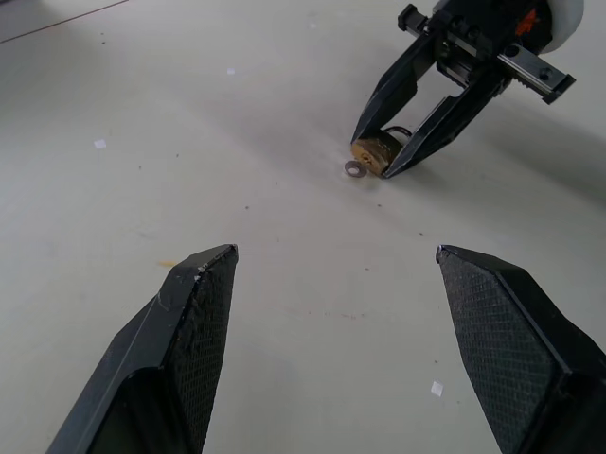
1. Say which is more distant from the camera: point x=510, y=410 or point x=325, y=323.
point x=325, y=323
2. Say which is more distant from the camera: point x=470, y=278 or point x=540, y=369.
point x=470, y=278
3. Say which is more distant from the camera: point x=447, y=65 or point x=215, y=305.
point x=447, y=65
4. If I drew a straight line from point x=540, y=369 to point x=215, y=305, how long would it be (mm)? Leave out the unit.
62
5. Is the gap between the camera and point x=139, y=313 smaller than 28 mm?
No
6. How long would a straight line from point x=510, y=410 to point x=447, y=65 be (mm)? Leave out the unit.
194
